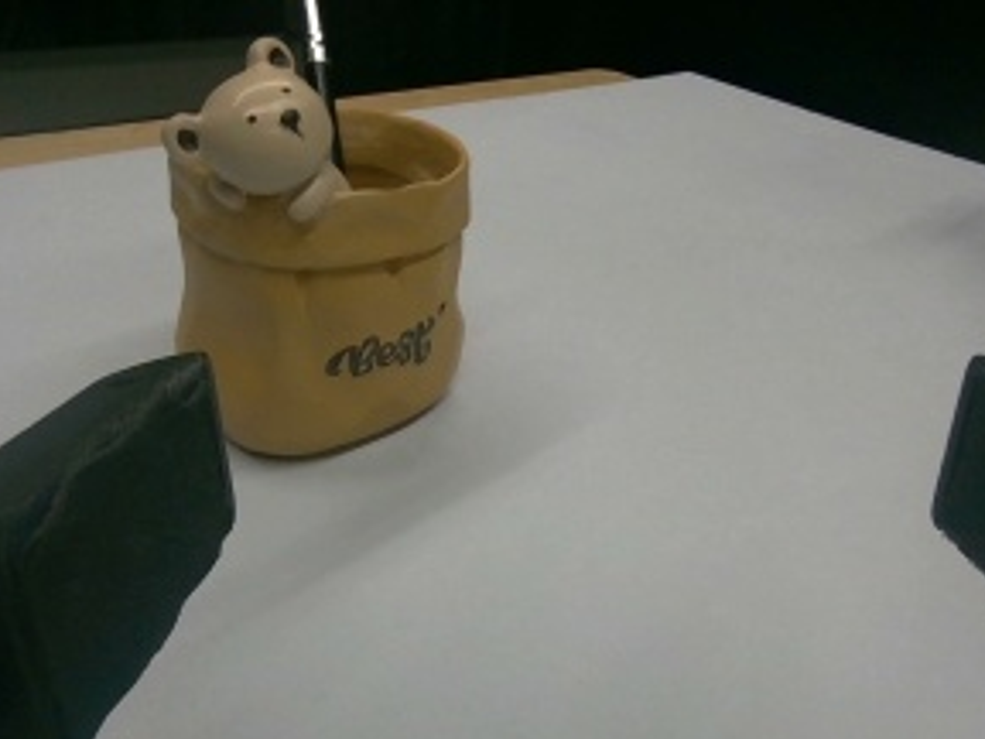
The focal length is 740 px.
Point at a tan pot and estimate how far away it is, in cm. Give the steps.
Location: (319, 316)
Edges: (186, 282), (456, 282)
Apparent size = 456 - 186 = 270 px
Physical size ~ 7.1 cm
Distance from the camera = focal length * physical size / apparent size = 740 * 7.1 / 270 = 19.5 cm
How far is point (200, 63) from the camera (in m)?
1.582
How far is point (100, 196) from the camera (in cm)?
33.0
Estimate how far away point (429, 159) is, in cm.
22.2
